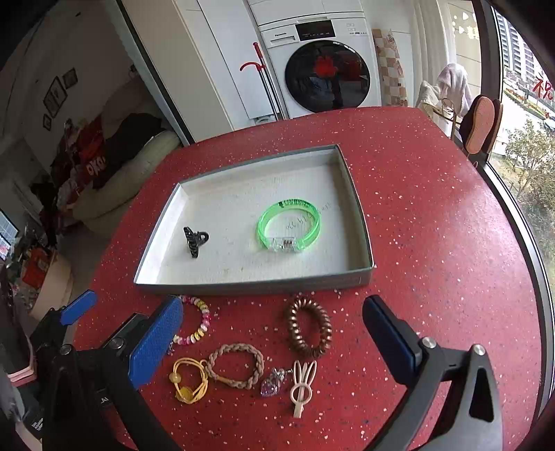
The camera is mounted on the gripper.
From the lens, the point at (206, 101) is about 35.4 inches away.
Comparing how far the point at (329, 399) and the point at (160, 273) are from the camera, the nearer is the point at (329, 399).
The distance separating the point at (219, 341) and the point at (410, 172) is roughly 13.4 inches.
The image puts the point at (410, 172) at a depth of 10.3 inches.
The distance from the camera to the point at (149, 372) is 2.5 inches.
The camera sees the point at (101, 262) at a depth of 14.9 inches.
